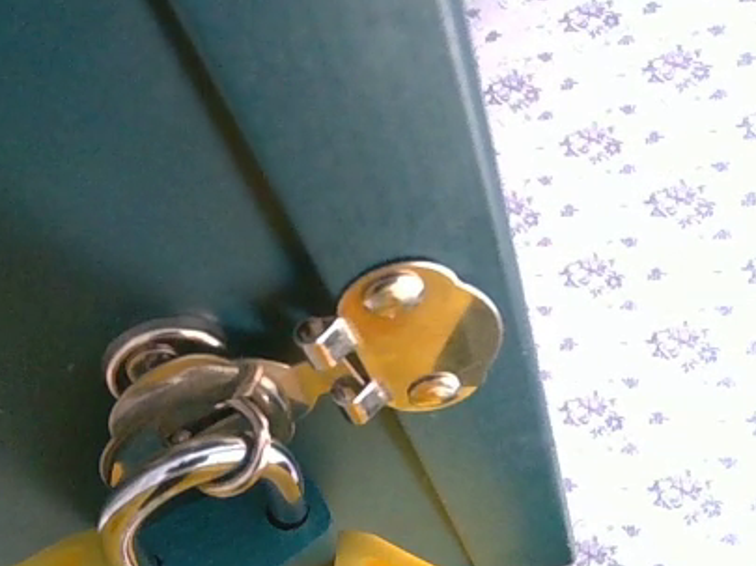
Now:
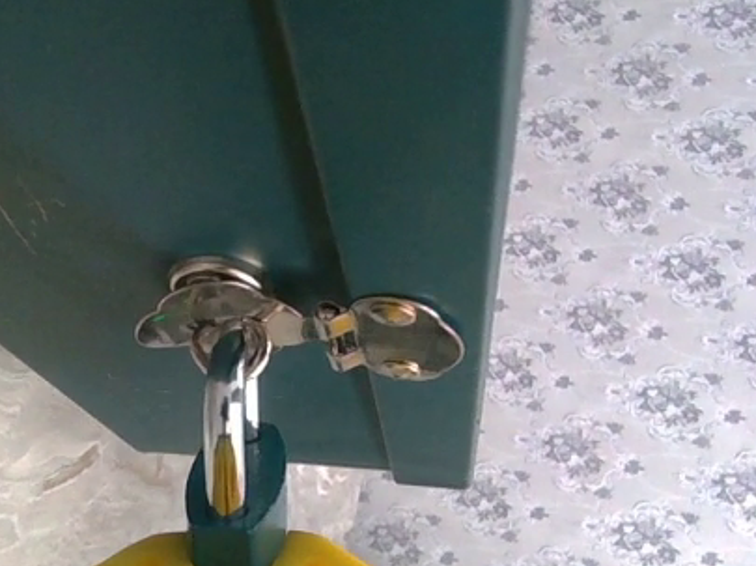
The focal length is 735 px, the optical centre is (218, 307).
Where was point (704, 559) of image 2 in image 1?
out of view
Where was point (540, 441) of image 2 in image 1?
[643, 489]
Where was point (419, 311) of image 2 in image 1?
moved
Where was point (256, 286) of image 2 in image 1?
moved
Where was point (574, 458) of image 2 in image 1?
[686, 503]
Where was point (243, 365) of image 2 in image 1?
moved
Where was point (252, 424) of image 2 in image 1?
moved
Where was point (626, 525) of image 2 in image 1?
out of view
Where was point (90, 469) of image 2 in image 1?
out of view
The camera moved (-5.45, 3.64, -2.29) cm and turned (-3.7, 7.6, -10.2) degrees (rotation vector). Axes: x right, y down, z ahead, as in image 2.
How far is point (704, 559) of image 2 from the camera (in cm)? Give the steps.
In image 1: out of view, so can't triangulate
Depth ≈ 58.5 cm
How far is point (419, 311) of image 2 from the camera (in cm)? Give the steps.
In image 1: it moved, so can't triangulate
Depth ≈ 7.8 cm
